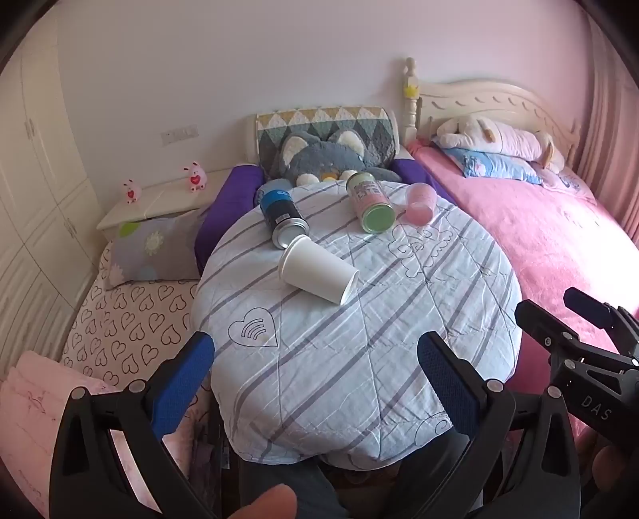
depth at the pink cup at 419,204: 414 millimeters
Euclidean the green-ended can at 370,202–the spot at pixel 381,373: 275 millimeters
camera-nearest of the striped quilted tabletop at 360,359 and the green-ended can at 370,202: The striped quilted tabletop
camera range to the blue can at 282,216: 388 millimeters
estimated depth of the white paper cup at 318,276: 307 millimeters
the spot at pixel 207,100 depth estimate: 1024 millimeters
